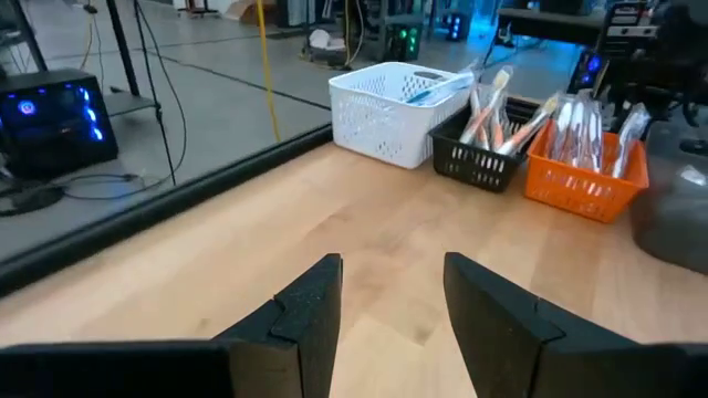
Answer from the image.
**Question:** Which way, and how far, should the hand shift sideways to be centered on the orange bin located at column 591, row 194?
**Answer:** Right: 232 mm

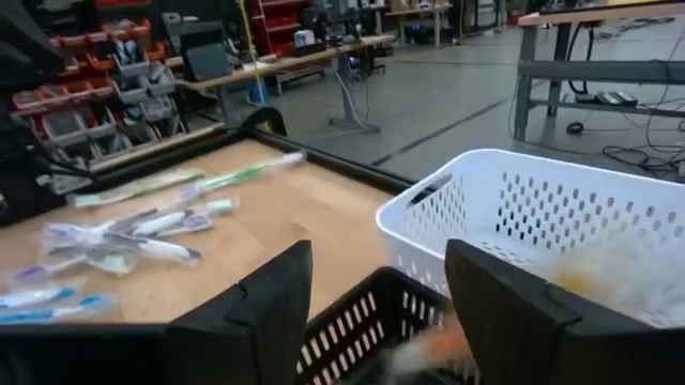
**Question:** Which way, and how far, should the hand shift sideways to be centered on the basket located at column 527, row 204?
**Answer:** Right: 147 mm

